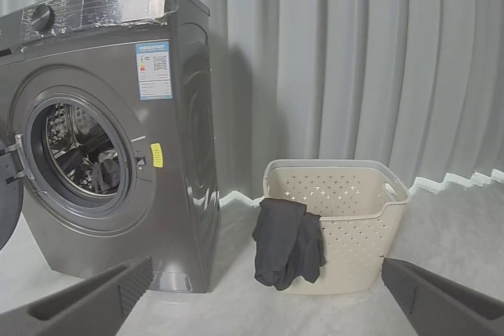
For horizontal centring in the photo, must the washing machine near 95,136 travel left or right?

Right.

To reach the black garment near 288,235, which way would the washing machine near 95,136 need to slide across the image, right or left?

Right.

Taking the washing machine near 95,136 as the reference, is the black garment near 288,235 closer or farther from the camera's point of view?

Closer.

